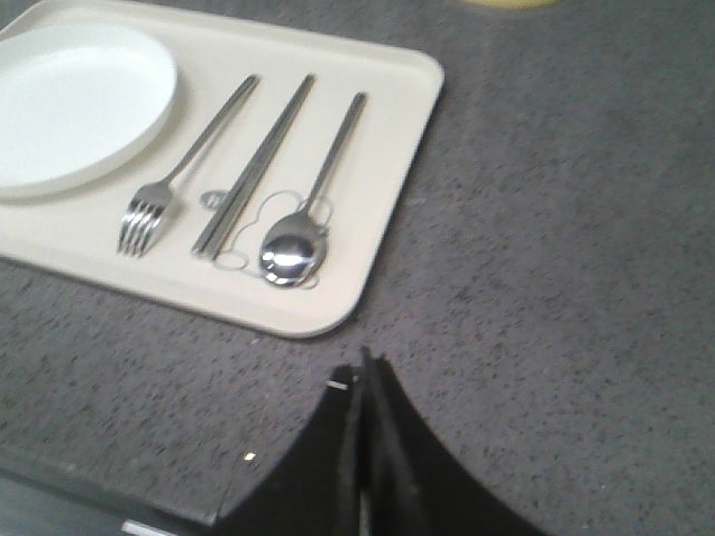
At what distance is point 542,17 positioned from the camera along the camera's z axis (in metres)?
0.500

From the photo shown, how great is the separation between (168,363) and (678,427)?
0.855ft

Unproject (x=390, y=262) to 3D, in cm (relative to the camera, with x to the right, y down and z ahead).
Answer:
(2.0, -0.3, 33.8)

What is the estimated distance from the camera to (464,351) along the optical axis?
30.1cm

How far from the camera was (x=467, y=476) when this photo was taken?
74 millimetres

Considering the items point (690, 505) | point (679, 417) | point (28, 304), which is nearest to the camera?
point (690, 505)

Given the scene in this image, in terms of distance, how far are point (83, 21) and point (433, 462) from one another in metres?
0.550

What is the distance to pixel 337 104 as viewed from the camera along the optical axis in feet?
1.411

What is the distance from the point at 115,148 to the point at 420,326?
253 mm

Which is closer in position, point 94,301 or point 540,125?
point 94,301

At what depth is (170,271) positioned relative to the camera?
0.335 meters

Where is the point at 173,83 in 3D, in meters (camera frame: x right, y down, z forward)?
(-0.139, -0.139, 0.414)

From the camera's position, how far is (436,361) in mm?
298

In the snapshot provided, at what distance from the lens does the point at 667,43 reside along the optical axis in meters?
0.474

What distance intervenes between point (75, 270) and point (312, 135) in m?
0.185

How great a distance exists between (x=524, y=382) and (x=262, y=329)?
142 mm

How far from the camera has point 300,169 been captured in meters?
0.387

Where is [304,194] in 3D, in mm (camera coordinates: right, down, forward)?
(-36, -50, 373)

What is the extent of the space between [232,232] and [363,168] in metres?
0.102

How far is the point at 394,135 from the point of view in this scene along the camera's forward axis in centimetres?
40.7

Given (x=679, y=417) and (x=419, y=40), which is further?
(x=419, y=40)

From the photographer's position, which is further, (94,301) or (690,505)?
(94,301)

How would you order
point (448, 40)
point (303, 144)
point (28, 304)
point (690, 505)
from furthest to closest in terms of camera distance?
1. point (448, 40)
2. point (303, 144)
3. point (28, 304)
4. point (690, 505)
